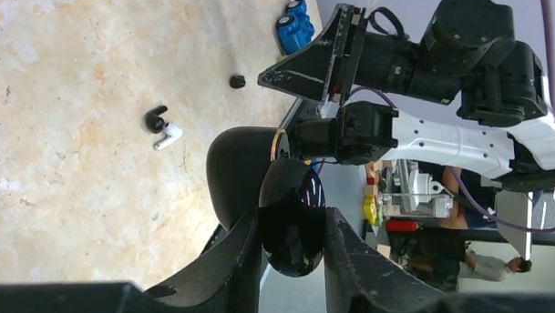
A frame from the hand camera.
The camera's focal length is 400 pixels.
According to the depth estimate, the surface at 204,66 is 43.3 cm from the camera.
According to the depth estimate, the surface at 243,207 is 14.9 cm from the camera.
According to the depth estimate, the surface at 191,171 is 41.0 cm from the camera.
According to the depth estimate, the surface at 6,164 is 25.0 cm from the camera.
